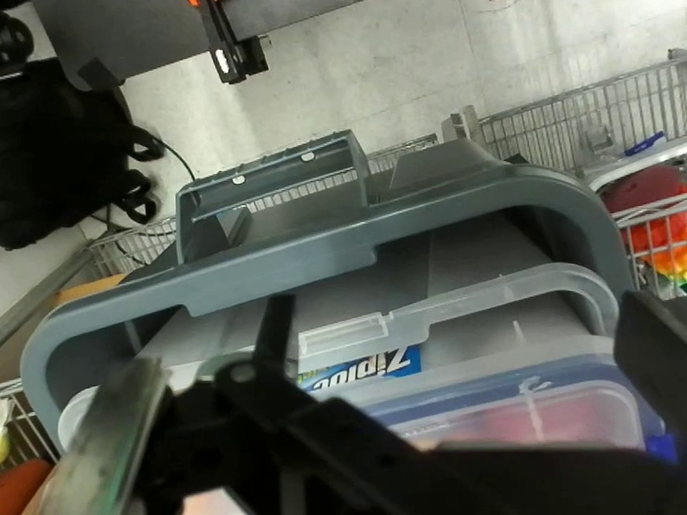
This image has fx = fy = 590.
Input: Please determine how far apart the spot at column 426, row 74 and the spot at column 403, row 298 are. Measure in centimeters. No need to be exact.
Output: 93 cm.
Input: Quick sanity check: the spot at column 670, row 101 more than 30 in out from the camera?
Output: Yes.
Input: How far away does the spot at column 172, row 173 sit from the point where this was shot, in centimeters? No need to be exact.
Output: 134 cm.
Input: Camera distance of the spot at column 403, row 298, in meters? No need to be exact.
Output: 0.41 m.
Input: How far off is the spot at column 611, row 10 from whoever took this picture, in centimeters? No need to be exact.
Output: 117 cm.
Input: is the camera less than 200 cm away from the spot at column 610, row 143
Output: Yes.
